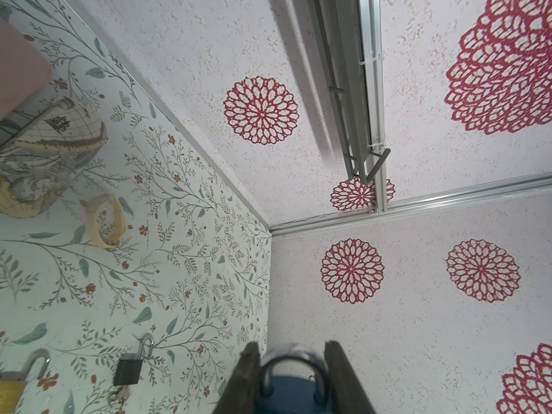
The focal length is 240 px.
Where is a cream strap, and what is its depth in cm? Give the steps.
Pixel: (108, 200)
Opposite edges: (101, 195), (109, 249)
Span in pixels = sqrt((109 - 101)^2 + (249 - 195)^2) = 55 px
Actual span ≈ 7.5 cm
Depth = focal length * actual span / span in pixels = 240 * 7.5 / 55 = 32.7 cm
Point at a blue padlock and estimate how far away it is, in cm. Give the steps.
Pixel: (292, 401)
Opposite edges: (257, 389), (328, 389)
Span in pixels = 328 - 257 = 71 px
Actual span ≈ 2.0 cm
Depth = focal length * actual span / span in pixels = 240 * 2.0 / 71 = 6.8 cm
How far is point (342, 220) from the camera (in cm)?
88.4
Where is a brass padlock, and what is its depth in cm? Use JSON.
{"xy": [7, 396], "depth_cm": 22.7}
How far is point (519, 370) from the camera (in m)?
0.562
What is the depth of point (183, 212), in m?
0.499
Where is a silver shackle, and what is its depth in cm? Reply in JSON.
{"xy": [292, 351], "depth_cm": 8.4}
